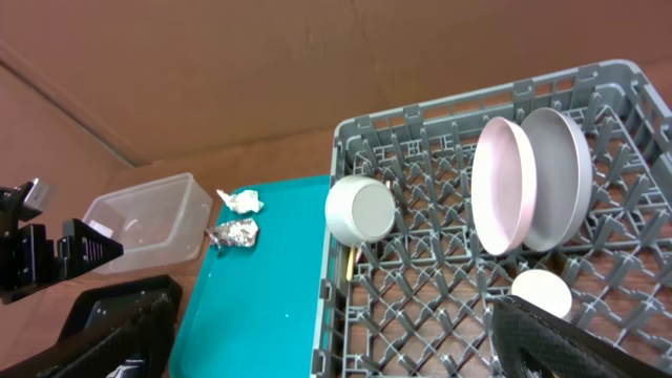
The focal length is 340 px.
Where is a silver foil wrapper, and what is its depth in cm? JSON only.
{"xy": [236, 232], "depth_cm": 70.7}
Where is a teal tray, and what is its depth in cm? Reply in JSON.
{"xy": [248, 323], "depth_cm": 60.7}
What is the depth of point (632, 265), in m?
0.431
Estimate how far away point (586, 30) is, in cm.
58.1
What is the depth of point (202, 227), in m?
0.776
